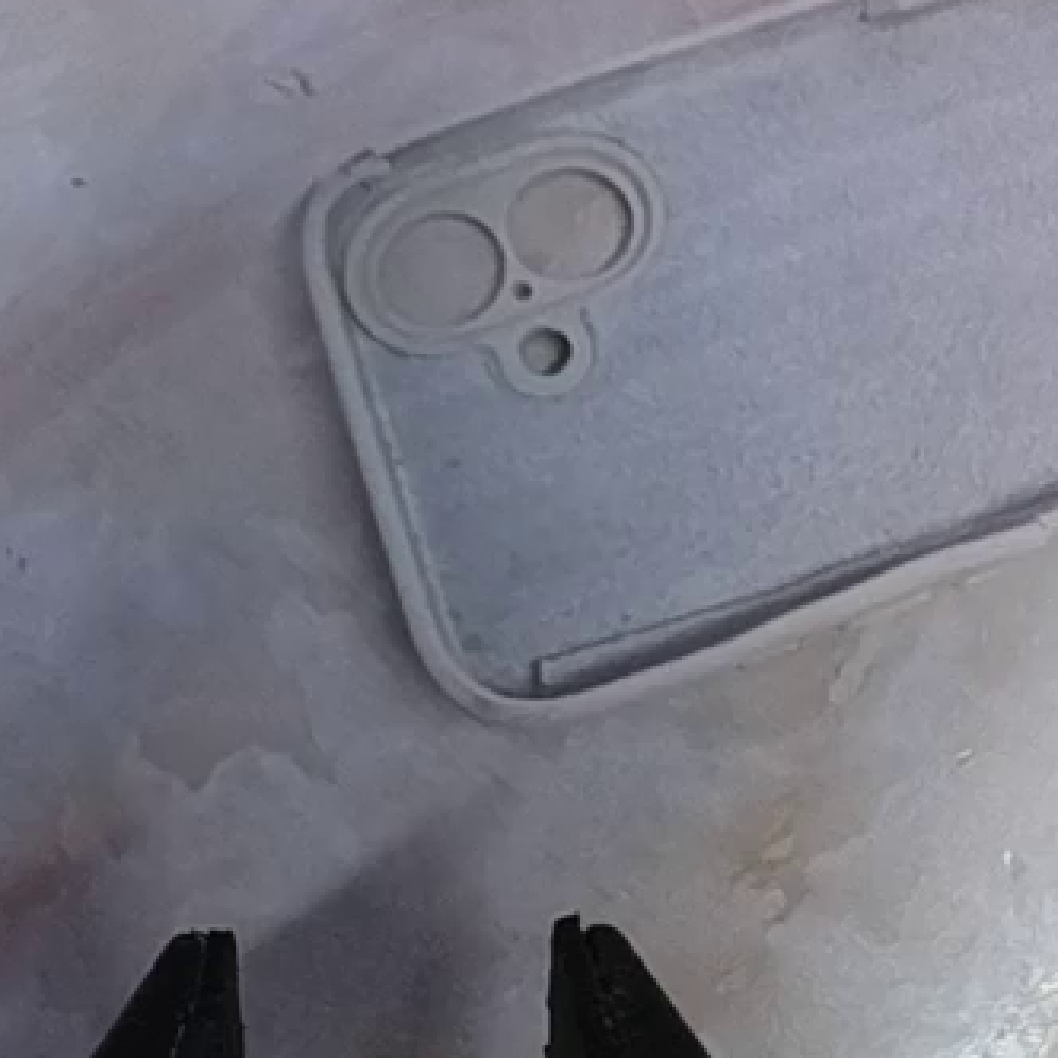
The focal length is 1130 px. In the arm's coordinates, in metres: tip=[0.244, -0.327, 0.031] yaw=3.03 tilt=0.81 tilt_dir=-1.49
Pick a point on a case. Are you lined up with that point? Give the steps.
Case: at (855, 307)
Going straight down, the gripper lands at: (442, 938)
Offset right in the picture ≈ 0.056 m
Offset up in the picture ≈ 0.072 m
Picture right, in the arm's axes = (cos(yaw), sin(yaw)) = (cos(3.03), sin(3.03)) = (-0.994, 0.111)
Picture up, in the arm's axes = (-sin(yaw), cos(yaw)) = (-0.111, -0.994)
Move = offset right × picture right + offset up × picture up = 0.056 × (-0.994, 0.111) + 0.072 × (-0.111, -0.994) = (-0.064, -0.065) m
Goal = tip + move = (0.244, -0.327) + (-0.064, -0.065) = (0.180, -0.392) m
Length of the move = √((-0.064)² + (-0.065)²) = 0.091 m
Lined up (within 0.02 m)? 0.091 ≥ 0.02, so no
